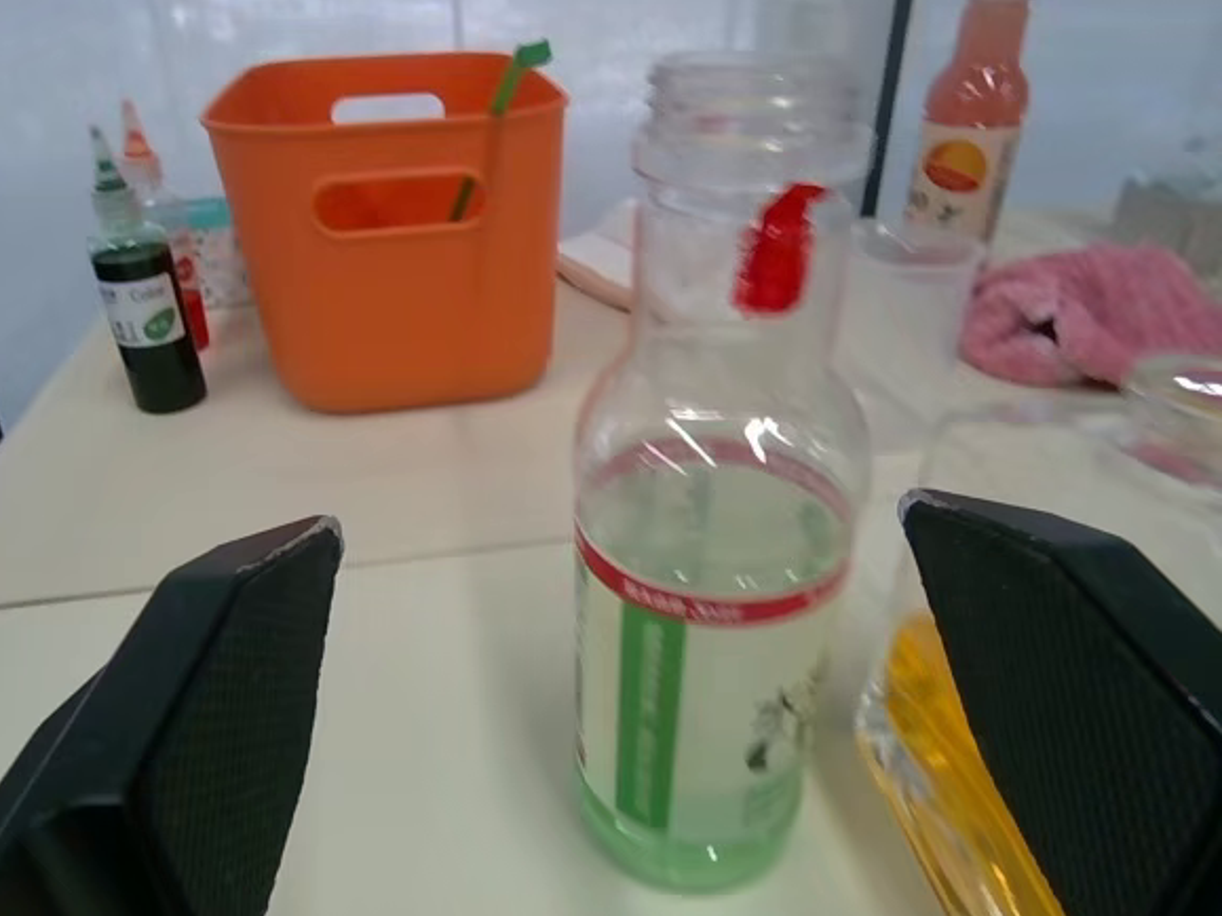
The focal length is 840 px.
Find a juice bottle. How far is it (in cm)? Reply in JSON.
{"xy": [980, 91], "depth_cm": 51.8}
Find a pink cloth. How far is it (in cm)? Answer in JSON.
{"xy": [1068, 317], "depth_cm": 44.1}
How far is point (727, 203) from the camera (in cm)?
13.9
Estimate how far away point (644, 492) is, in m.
0.163
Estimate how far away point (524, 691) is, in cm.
26.4
